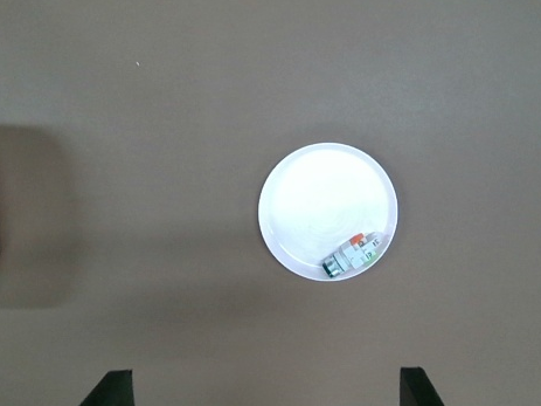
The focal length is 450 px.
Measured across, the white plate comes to 18 centimeters.
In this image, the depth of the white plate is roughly 61 centimeters.
